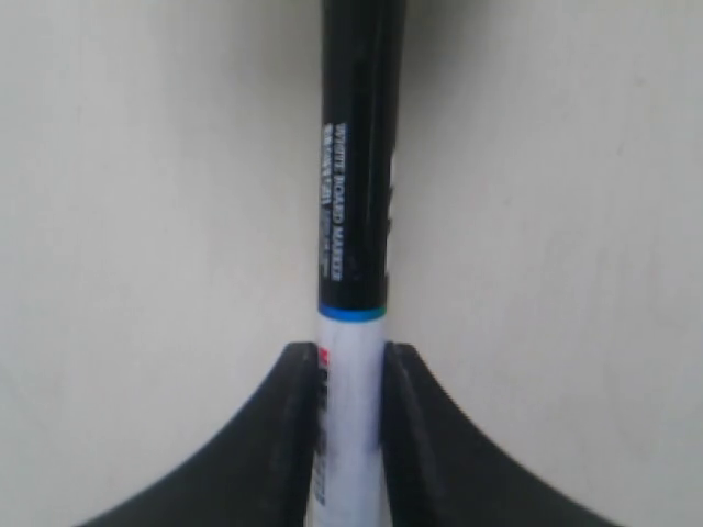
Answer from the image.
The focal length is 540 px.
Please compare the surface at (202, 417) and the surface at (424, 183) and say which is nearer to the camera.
the surface at (424, 183)
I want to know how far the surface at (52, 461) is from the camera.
17.2 cm
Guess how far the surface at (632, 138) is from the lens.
10.7 cm
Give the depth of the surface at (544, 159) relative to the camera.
11.2 cm
